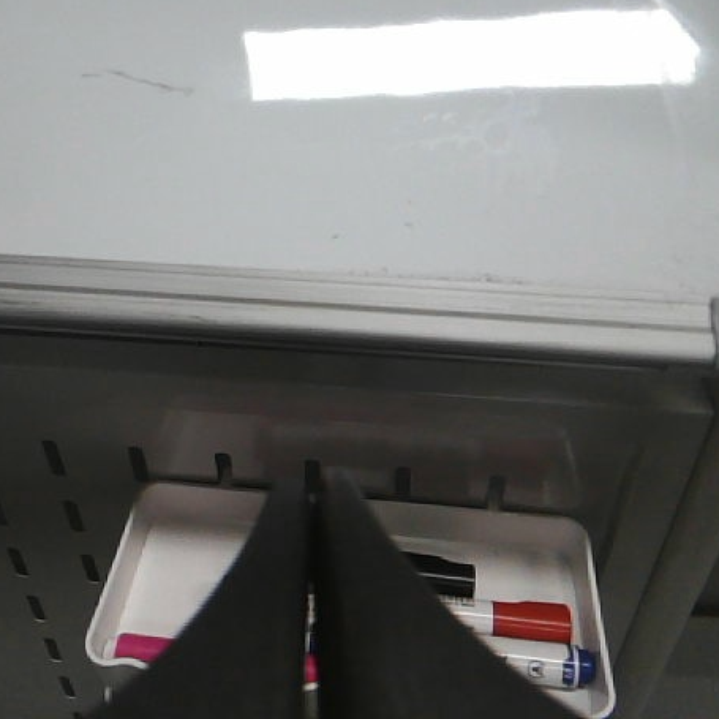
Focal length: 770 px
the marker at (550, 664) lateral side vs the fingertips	right
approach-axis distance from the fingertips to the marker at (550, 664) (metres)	0.139
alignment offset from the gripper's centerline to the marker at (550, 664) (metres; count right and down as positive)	(0.093, 0.161)
